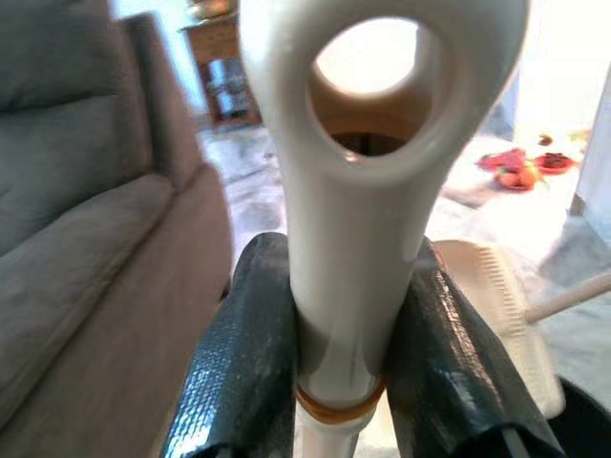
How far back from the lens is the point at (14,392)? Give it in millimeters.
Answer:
473 millimeters or so.
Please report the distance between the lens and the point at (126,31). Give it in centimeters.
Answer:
83.1 centimeters.
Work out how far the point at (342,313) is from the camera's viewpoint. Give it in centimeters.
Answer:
Depth: 6.6 centimeters.
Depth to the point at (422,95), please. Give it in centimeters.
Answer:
Roughly 6.4 centimeters from the viewpoint.
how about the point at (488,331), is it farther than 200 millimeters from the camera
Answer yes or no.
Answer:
No.
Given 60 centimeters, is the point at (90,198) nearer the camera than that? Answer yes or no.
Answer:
No.
